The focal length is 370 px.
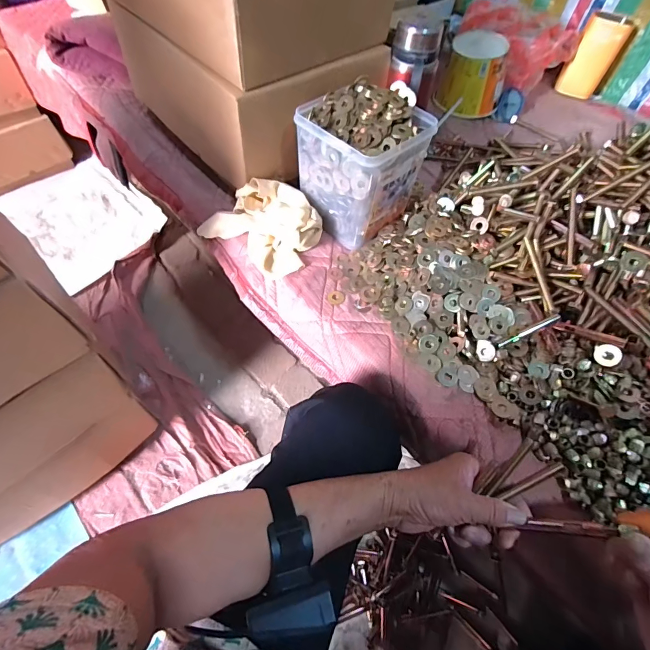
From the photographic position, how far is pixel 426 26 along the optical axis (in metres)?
0.538

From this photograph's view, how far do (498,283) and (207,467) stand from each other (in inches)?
27.27

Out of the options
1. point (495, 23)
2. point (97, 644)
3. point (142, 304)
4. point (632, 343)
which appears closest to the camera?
point (97, 644)

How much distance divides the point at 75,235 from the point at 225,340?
0.576m

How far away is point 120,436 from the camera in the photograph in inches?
29.69

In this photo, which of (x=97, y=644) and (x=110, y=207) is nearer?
(x=97, y=644)

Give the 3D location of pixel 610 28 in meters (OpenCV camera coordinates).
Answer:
(0.564, -0.587, 0.739)

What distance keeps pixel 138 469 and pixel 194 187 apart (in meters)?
0.603

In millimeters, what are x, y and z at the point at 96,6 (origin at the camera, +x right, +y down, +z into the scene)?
(-491, -684, 802)

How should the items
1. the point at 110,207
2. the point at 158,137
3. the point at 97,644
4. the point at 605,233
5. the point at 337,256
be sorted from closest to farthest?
the point at 97,644 < the point at 605,233 < the point at 337,256 < the point at 158,137 < the point at 110,207

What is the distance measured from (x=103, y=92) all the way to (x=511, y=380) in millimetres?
914

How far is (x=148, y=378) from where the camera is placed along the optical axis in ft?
3.007

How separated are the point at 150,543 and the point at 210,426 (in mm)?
604

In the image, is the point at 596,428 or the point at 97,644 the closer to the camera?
the point at 97,644

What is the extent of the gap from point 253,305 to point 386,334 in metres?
0.204

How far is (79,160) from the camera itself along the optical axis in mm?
1237

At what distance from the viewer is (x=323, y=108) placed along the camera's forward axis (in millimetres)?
509

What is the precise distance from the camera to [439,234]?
534 mm

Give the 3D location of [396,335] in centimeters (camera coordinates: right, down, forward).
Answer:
(9.5, 1.4, 49.9)

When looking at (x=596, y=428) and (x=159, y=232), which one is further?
(x=159, y=232)

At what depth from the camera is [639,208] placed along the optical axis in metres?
0.463

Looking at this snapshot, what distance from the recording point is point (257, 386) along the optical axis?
93.8 centimetres

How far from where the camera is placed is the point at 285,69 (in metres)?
0.485
